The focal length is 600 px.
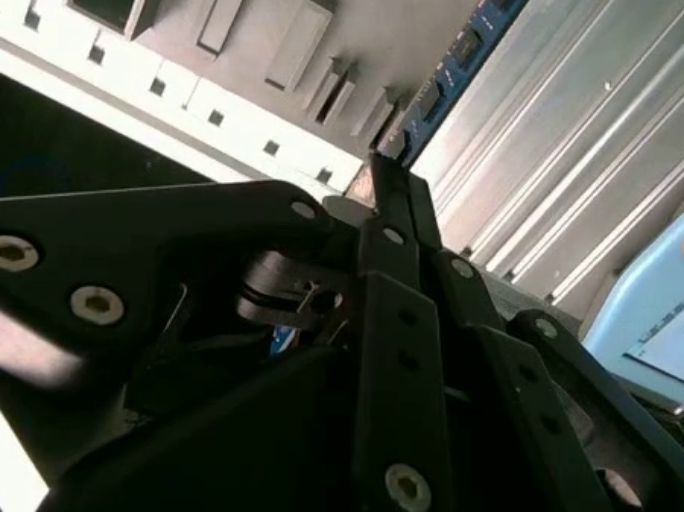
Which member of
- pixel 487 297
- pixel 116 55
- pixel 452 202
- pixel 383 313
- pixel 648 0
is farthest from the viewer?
pixel 452 202

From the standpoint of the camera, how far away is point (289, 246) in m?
0.111

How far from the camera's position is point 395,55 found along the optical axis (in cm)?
34.9

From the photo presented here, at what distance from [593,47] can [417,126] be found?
0.781 feet

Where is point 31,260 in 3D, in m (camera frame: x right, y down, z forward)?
(-0.039, 0.001, 0.075)

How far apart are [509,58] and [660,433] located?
0.293m

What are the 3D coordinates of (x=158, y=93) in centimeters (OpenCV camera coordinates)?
(-11.5, -10.2, 37.5)

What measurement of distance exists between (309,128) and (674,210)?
10.06 inches

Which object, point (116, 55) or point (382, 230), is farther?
point (116, 55)

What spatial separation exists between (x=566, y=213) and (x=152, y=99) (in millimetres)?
284

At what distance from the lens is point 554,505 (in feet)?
0.243

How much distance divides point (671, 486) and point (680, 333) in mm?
376

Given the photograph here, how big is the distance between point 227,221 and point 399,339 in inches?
1.37

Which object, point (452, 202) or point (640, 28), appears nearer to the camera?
point (640, 28)

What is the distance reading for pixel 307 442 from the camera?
7.4 cm

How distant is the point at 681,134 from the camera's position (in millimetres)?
377

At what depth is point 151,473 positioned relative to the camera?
0.062 meters

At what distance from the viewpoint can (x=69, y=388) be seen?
0.234 ft

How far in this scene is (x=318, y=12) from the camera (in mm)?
326

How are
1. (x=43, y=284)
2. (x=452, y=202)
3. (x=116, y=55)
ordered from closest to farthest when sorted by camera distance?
(x=43, y=284) < (x=116, y=55) < (x=452, y=202)

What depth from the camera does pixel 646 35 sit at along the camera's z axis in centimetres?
34.4

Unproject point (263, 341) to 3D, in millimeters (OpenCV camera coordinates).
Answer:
(-15, 16, 115)

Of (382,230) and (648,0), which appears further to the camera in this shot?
(648,0)
